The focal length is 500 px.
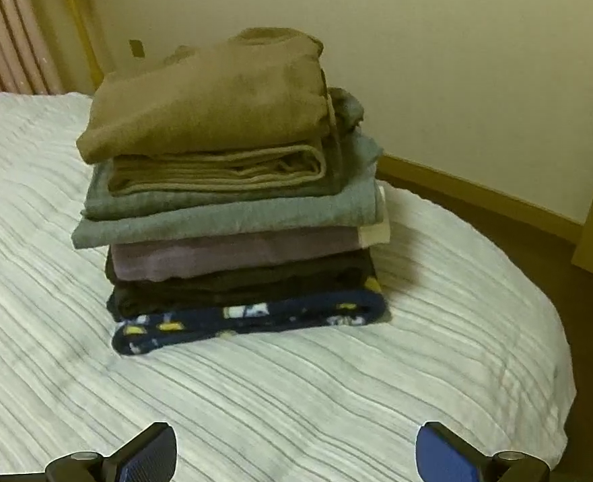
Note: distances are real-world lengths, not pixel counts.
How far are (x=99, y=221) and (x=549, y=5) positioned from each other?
3.928 ft

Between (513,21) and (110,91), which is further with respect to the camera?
(513,21)

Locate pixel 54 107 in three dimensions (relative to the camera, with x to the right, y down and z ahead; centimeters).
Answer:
(-65.7, -38.7, 125.0)

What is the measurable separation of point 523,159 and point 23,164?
4.512 feet

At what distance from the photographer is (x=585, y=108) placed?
1.20 metres

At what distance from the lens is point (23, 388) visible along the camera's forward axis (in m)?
0.61

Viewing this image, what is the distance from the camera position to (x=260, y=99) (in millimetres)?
452

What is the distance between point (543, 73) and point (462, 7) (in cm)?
28.4

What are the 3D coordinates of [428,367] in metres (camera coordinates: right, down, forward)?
(0.154, 0.144, 0.562)

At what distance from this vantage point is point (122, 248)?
1.664ft

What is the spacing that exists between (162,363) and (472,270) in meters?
0.43

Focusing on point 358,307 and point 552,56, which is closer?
point 358,307

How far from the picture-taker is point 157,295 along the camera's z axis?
57.2cm

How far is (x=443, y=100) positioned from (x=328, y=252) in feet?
3.70

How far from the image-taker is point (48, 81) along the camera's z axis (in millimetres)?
1995

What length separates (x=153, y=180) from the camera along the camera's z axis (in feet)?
1.56

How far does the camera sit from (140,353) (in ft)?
2.02

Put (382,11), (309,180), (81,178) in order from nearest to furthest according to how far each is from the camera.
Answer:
(309,180), (81,178), (382,11)

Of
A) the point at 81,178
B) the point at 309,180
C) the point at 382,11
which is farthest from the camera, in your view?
the point at 382,11

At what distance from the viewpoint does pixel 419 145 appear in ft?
5.39

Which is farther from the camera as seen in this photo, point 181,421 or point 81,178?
point 81,178

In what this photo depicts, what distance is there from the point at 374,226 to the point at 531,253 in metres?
1.11

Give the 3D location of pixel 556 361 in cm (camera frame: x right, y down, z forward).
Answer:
(34.0, 14.6, 58.5)
